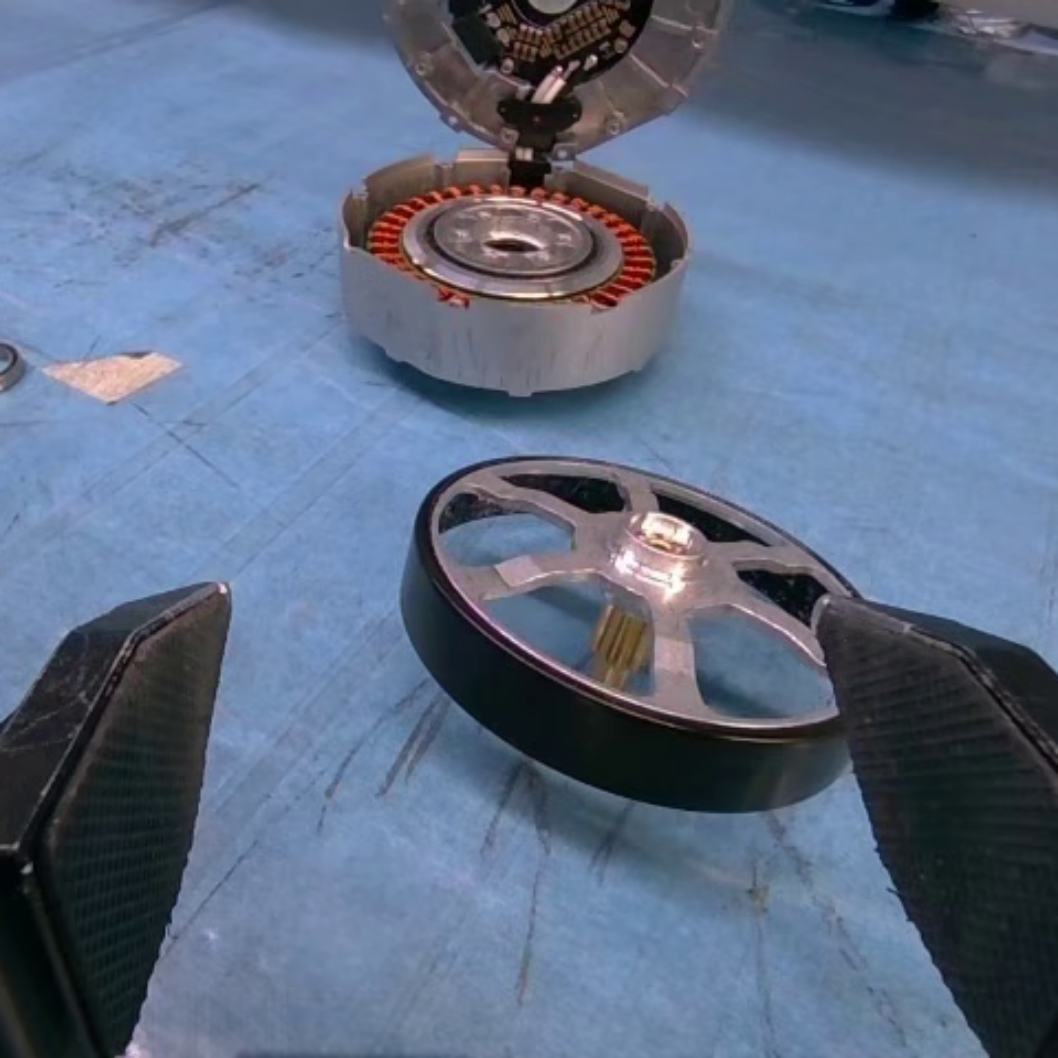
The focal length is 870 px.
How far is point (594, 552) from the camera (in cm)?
15.2
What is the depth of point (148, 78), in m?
0.416
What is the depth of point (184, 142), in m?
0.358
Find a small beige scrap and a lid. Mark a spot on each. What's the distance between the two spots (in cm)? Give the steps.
Small beige scrap: at (109, 380), depth ≈ 23.5 cm
Lid: at (602, 67), depth ≈ 24.8 cm
Offset in the image plane ≈ 16.5 cm
Depth offset = 24.8 - 23.5 = 1.3 cm
Distance = √(offset in the image plane² + depth offset²) = √(16.5² + 1.3²) = 16.6 cm
